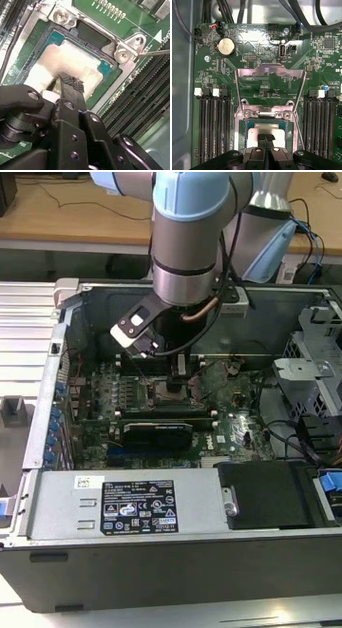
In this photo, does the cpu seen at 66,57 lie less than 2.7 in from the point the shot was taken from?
Nope

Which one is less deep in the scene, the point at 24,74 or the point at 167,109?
The point at 24,74

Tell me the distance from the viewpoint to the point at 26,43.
Roughly 5.8 in

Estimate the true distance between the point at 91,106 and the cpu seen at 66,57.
Roughly 1.8 in

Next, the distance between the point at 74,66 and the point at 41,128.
Roughly 2.1 in

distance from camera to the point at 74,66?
Roughly 6.0 in

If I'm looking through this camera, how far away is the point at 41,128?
Roughly 4.4 in

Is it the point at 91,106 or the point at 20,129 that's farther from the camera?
The point at 91,106

